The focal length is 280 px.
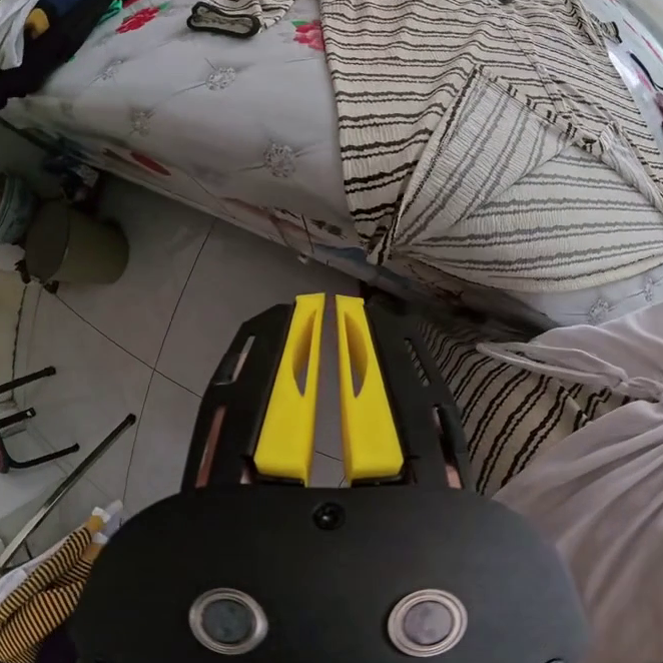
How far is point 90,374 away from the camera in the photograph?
97.7cm

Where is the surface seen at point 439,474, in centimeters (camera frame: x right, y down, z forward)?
(2.6, 3.6, 6.2)

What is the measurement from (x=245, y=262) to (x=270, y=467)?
3.251ft

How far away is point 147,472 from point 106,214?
114.5 cm

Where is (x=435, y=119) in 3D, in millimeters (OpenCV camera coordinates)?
(95, -188, 197)

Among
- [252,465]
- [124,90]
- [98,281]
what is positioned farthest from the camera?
[98,281]

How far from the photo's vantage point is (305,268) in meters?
0.971

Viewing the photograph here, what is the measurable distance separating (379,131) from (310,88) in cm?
8.0

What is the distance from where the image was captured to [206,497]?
0.052 metres

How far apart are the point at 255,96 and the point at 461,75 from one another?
0.219 meters

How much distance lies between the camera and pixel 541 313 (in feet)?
0.880

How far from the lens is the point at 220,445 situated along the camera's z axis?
0.067 m

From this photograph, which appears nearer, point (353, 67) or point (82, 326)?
point (353, 67)

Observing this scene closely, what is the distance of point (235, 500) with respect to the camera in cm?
5.2

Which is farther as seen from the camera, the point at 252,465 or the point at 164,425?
the point at 164,425

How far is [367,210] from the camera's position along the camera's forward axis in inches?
9.19

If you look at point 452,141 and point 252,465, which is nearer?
point 252,465

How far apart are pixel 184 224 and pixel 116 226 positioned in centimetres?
34.6

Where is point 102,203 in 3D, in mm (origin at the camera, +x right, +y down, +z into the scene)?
(-1044, -538, 930)

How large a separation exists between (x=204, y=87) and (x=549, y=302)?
16.40 inches

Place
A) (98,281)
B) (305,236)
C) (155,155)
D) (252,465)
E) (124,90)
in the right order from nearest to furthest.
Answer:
(252,465), (124,90), (155,155), (305,236), (98,281)

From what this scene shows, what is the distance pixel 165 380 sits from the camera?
0.991 meters

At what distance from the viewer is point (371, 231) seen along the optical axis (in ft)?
0.835
